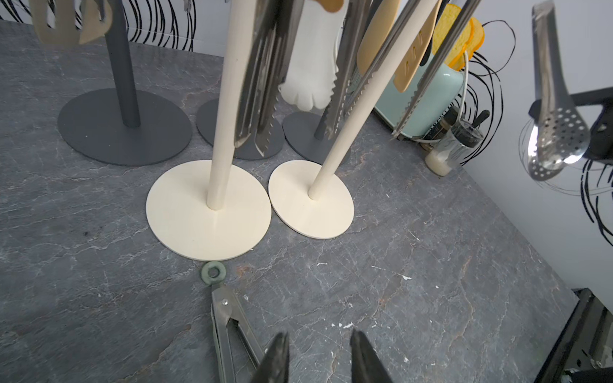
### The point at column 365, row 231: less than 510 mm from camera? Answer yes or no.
Yes

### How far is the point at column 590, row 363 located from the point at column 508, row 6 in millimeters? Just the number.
705

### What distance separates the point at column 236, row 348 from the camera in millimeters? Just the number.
227

